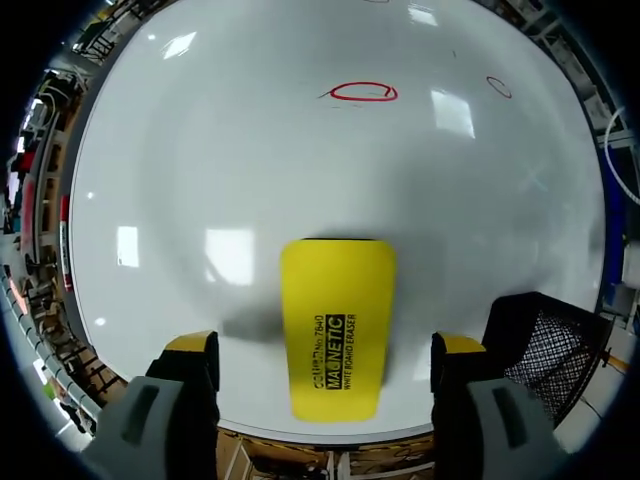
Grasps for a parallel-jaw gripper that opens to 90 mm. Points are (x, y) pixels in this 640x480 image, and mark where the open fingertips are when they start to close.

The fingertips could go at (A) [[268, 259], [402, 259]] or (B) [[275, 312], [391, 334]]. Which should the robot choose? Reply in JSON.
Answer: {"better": "B", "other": "off_balance"}

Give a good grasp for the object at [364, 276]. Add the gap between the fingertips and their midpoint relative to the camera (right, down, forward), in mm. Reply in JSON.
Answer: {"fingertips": [[273, 334], [396, 333]], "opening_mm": 71, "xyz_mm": [6, 51, 110]}

